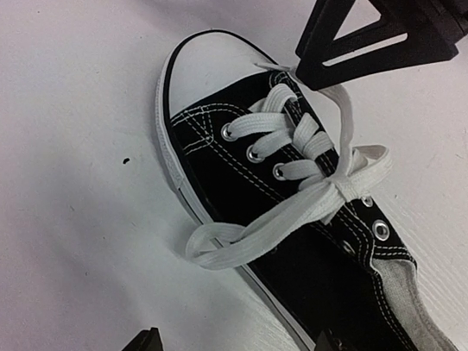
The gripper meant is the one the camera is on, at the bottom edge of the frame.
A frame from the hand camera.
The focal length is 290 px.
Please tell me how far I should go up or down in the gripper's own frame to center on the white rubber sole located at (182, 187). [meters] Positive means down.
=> -0.023
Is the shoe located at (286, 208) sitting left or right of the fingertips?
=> right
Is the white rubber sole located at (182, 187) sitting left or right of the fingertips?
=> left
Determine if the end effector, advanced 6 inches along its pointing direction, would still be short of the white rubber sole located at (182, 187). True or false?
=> false
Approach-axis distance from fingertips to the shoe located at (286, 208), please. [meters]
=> 0.042
